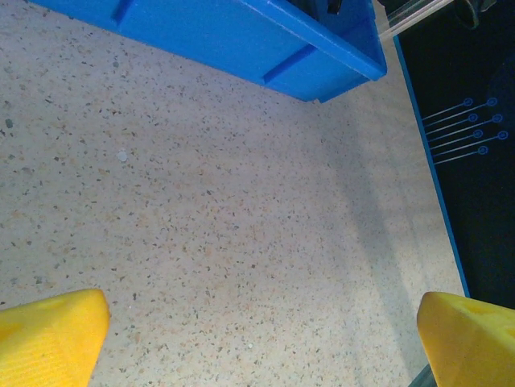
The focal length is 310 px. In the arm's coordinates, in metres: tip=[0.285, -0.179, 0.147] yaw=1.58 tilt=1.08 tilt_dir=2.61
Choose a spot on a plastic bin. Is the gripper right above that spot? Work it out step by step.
Plastic bin: at (302, 52)
Going straight down, the gripper lands at: (105, 311)
Offset right in the picture ~ 0.104 m
Offset up in the picture ~ 0.218 m
Picture right, in the arm's axes = (cos(yaw), sin(yaw)) = (cos(1.58), sin(1.58)) = (-0.009, 1.000)
Picture up, in the arm's axes = (-sin(yaw), cos(yaw)) = (-1.000, -0.009)
Move = offset right * picture right + offset up * picture up = 0.104 * (-0.009, 1.000) + 0.218 * (-1.000, -0.009) = (-0.219, 0.102) m
Goal = tip + move = (0.285, -0.179) + (-0.219, 0.102) = (0.066, -0.077) m
Length of the move = sqrt((-0.219)**2 + 0.102**2) = 0.242 m
Lined up (within 0.02 m)? 0.242 >= 0.02, so no
